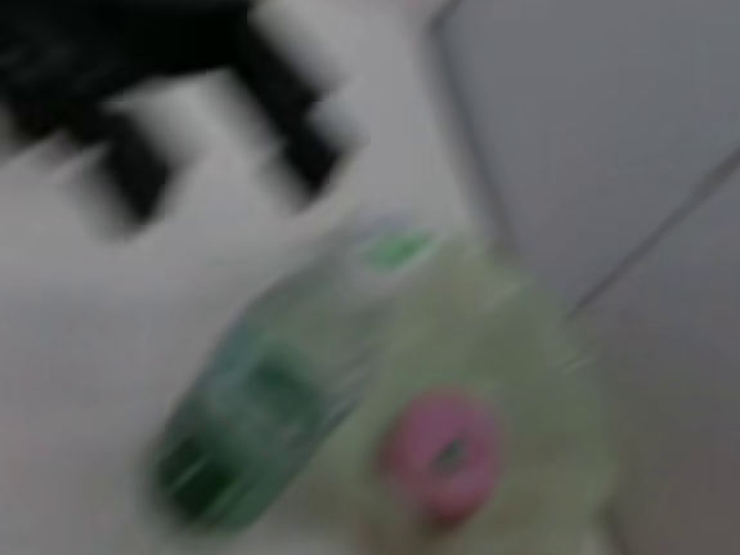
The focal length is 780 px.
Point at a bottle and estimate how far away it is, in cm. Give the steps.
Pixel: (287, 374)
Edge pixels: (239, 321), (347, 412)
Size in the image = √((347 - 239)² + (412 - 321)²) = 141 px
Physical size ≈ 5.5 cm
Depth = focal length × physical size / size in the image = 780 × 5.5 / 141 = 30.4 cm
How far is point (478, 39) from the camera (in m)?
0.78
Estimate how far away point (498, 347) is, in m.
0.51
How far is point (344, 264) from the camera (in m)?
0.27
